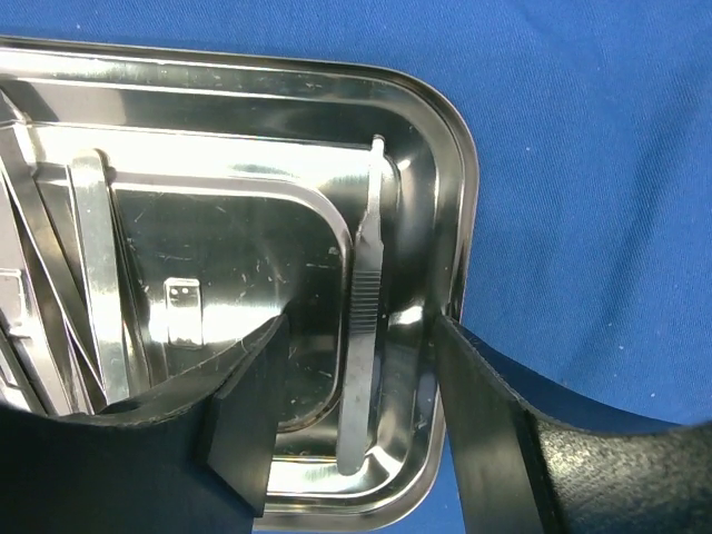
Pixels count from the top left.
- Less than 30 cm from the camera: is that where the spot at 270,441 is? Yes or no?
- Yes
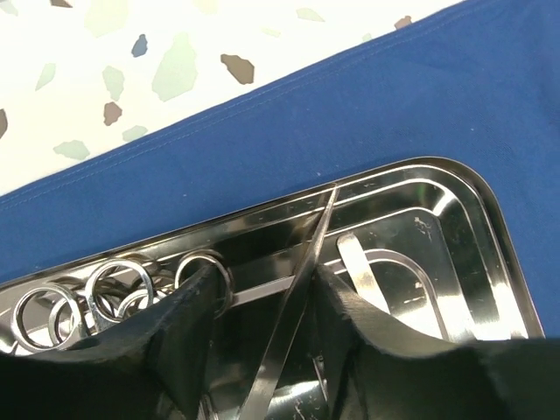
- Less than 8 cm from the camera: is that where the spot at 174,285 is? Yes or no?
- No
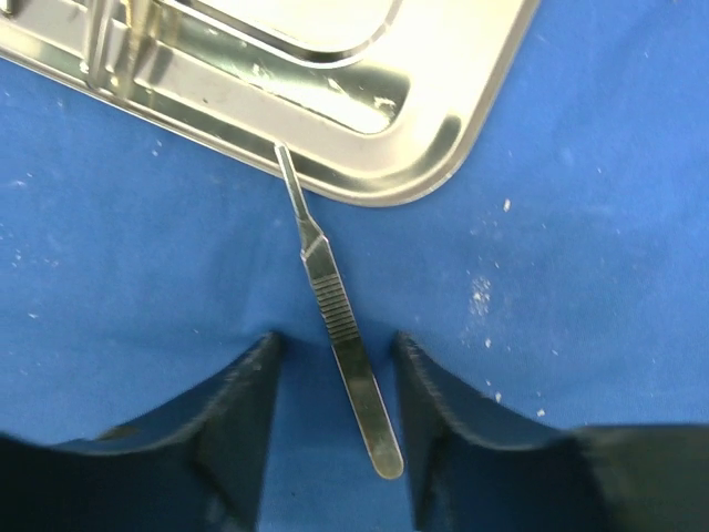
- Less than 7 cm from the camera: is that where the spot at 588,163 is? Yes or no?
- No
